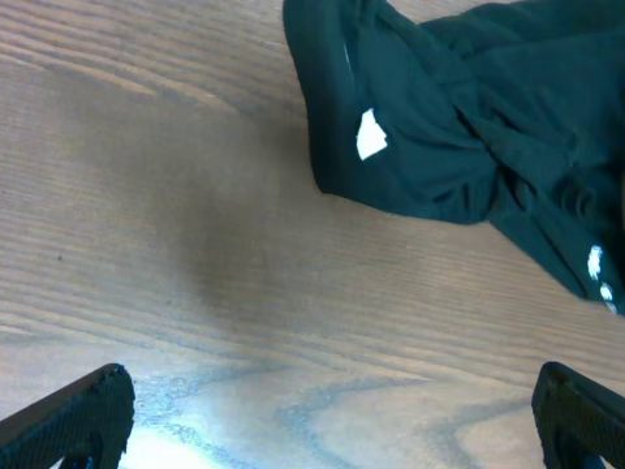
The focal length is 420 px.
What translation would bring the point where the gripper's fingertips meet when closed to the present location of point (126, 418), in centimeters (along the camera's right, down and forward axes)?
(-4.4, 0.7, 0.0)

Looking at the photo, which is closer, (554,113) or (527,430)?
(527,430)

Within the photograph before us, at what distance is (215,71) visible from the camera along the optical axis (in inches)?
13.17

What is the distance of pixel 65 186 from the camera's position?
0.964 feet

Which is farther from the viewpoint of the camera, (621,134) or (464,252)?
(621,134)

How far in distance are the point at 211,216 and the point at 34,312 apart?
0.414ft

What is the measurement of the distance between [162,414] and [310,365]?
101mm

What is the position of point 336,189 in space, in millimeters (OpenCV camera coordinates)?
(19, -35, 328)

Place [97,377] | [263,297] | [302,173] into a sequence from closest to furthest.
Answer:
[97,377]
[263,297]
[302,173]

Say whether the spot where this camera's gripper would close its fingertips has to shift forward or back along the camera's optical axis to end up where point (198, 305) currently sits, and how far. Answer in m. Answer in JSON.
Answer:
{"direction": "forward", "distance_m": 0.197}

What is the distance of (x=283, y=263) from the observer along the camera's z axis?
0.309m

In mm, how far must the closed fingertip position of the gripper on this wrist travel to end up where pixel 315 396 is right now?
212

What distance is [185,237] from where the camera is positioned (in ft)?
0.986

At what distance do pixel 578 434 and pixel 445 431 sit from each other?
25.1 centimetres

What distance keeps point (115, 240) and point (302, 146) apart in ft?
0.499

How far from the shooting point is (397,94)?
340 millimetres

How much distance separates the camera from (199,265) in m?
0.298

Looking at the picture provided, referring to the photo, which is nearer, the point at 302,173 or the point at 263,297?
the point at 263,297

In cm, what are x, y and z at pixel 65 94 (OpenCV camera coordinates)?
(-17.8, -10.1, 30.9)

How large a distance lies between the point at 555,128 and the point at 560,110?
0.018 meters

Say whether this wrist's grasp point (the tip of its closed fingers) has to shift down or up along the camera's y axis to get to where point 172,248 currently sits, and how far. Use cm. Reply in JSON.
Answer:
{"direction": "up", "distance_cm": 2.4}

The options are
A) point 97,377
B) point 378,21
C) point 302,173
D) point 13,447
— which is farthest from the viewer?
point 378,21

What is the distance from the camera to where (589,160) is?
1.211 ft

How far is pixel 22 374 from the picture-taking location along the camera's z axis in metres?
0.264

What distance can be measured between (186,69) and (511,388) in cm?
35.1

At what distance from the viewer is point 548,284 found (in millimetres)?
345

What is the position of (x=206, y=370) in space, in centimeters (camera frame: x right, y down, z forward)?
(-7.0, 9.1, 28.3)
